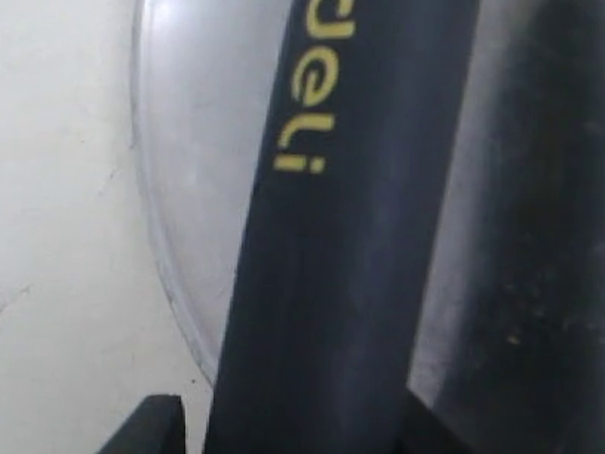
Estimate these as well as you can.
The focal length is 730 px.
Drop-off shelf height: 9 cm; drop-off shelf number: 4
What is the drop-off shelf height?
The drop-off shelf height is 9 cm.

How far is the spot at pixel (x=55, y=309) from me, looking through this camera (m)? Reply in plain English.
The camera is 0.223m from the spot at pixel (x=55, y=309).

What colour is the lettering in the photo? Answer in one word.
Yellow

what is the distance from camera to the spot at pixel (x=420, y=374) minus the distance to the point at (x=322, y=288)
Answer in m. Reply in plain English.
It's 0.038m deeper.

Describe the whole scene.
A dark, smooth, bar-shaped object with printed lettering runs from the top of the view to the bottom. Behind it is a clear or pale item with a curved rim, resting on an off-white surface with a few dark marks. Dark gripper tips show at the bottom edge, and a blurry dark area fills much of the right side.

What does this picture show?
It shows a close-up of a dark, bar-shaped object with yellow lettering, in front of a clear, curved-edged item on a pale surface.

